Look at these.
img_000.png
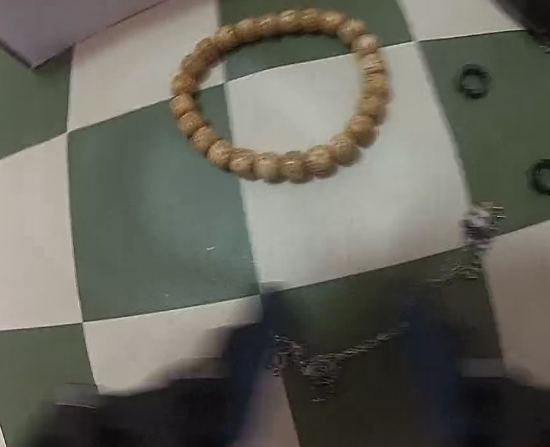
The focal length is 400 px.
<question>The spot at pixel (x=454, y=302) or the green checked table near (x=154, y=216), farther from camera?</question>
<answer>green checked table near (x=154, y=216)</answer>
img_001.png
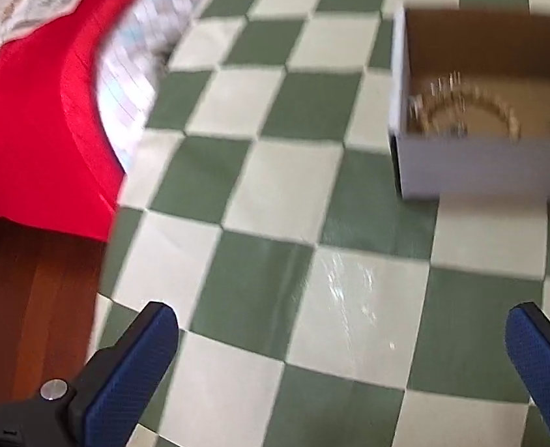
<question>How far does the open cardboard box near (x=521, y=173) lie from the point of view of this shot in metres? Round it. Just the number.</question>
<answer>0.20</answer>
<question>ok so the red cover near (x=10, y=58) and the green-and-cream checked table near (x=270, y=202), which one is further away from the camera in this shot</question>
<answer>red cover</answer>
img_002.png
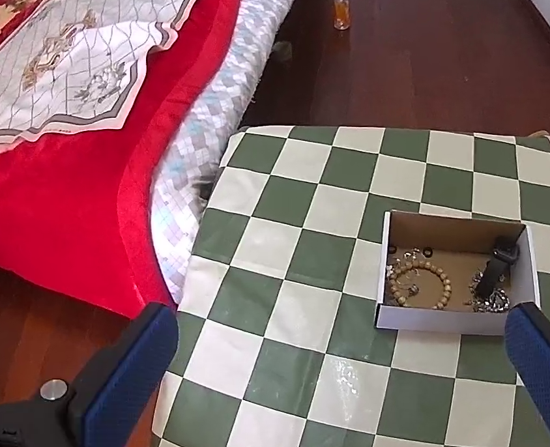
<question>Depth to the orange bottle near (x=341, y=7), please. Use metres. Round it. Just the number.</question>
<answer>1.53</answer>
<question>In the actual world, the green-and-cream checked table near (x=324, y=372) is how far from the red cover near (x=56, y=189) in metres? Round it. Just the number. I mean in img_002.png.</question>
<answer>0.48</answer>
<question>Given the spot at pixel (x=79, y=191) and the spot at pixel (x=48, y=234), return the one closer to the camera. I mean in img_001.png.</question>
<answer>spot at pixel (x=79, y=191)</answer>
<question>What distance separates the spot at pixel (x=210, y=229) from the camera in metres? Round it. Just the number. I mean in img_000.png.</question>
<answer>0.14</answer>
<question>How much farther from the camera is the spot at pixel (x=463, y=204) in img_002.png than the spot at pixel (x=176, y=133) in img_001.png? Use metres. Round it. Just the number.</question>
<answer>0.16</answer>
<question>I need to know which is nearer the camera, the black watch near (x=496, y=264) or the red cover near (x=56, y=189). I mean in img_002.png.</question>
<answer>black watch</answer>
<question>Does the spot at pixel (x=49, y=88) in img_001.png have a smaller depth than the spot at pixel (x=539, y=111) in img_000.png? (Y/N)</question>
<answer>N</answer>
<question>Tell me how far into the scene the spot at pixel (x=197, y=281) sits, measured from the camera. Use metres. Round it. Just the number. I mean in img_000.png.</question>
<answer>0.13</answer>
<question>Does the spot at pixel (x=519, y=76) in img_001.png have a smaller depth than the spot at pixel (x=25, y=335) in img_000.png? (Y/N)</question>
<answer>N</answer>
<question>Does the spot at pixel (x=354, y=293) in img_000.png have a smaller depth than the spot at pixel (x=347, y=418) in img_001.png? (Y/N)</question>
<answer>Y</answer>
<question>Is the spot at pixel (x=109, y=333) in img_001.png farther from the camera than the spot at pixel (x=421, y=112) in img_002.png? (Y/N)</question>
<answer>N</answer>
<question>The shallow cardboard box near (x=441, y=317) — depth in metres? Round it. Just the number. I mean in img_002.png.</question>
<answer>0.38</answer>
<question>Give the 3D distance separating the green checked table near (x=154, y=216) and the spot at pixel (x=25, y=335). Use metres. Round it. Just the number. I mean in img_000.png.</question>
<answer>0.08</answer>
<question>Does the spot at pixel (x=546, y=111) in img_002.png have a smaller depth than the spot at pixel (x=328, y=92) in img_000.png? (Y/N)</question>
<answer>N</answer>
